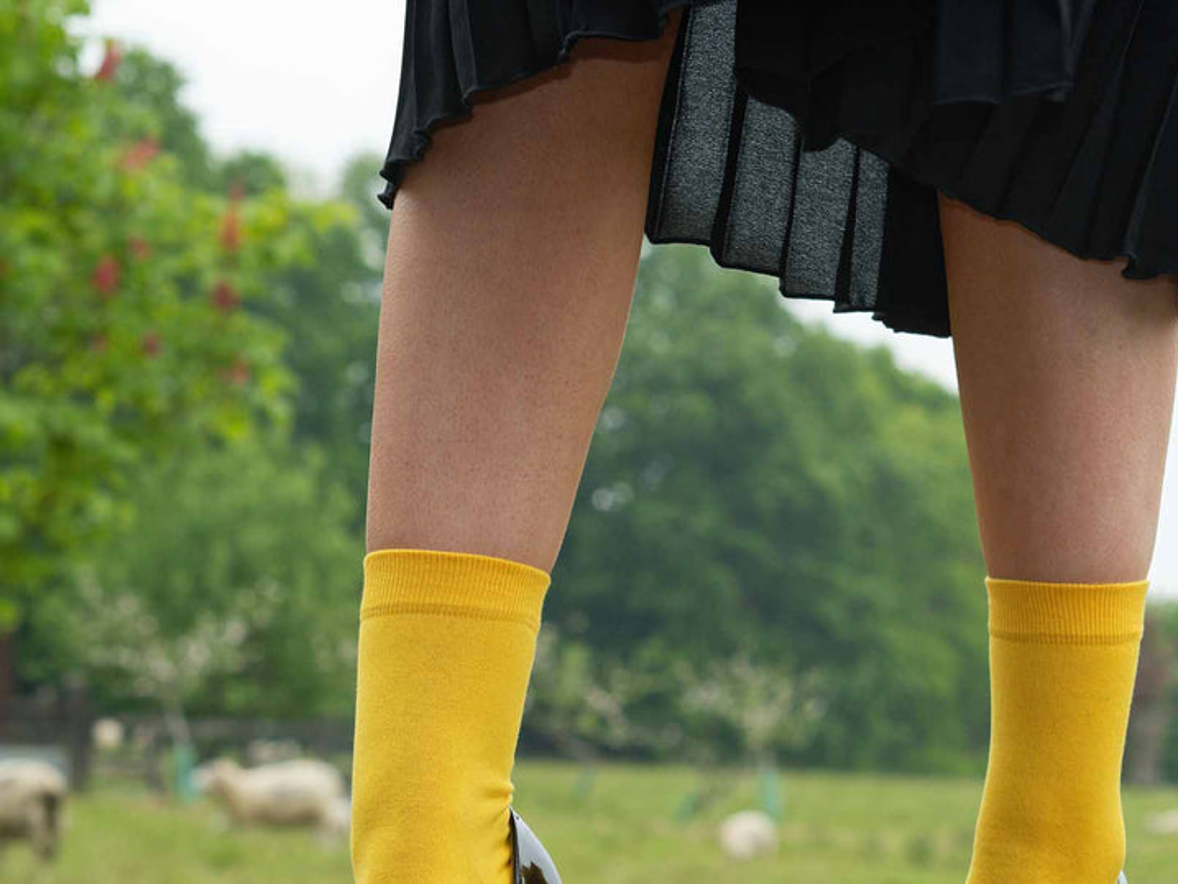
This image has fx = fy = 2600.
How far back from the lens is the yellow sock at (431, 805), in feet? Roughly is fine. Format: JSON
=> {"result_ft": 4}
